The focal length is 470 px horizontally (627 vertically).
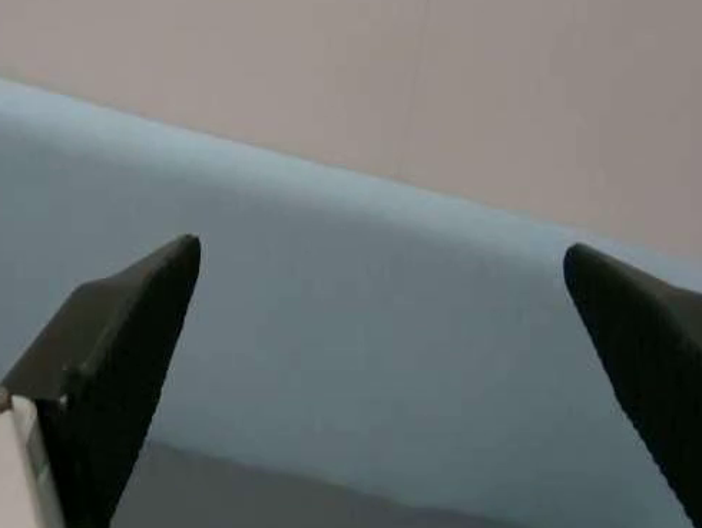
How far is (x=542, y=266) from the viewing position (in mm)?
680

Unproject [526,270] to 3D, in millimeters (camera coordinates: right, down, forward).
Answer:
(256, 7, 687)

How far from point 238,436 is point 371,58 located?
0.511 m

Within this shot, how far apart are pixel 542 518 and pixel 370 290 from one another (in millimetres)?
419

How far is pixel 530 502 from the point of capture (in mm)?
782

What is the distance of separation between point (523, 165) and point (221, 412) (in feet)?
1.881

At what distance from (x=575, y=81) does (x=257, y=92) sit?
1.578 feet

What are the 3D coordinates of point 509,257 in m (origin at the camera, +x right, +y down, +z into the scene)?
(0.229, -0.007, 0.678)

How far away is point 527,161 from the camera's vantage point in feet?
2.378

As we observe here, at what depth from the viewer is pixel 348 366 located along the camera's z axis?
0.740 meters

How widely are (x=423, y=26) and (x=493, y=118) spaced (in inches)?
5.86

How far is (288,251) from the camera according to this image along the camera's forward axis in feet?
2.293

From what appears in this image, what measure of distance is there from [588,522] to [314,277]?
1.801 ft

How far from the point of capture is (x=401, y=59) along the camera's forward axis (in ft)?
2.298

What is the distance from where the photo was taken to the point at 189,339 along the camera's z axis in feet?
2.437

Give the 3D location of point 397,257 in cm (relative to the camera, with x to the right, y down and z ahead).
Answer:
(6.8, -0.8, 69.1)

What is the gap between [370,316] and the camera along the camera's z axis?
717 mm

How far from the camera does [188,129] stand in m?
0.743
